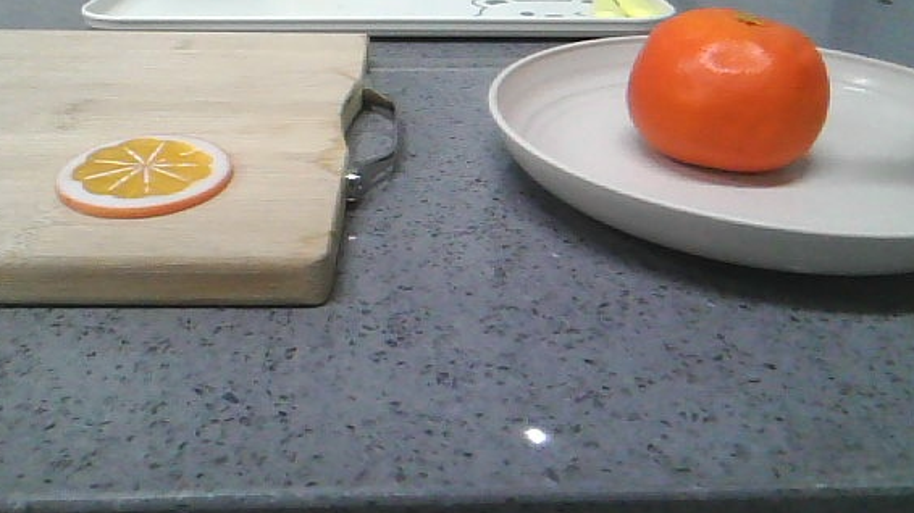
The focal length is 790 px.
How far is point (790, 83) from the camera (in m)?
0.277
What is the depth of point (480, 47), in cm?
48.6
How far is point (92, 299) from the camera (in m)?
0.230
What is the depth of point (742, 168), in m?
0.286
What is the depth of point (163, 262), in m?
0.226
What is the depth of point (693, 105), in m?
0.282
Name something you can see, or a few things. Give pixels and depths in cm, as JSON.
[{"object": "orange mandarin", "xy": [714, 87], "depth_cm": 28.0}]
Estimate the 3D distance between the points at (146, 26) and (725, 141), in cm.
34.3
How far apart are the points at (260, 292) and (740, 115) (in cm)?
17.5
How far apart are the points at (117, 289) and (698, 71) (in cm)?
20.7
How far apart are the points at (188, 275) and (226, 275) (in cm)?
1.1
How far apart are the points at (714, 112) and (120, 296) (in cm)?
20.6
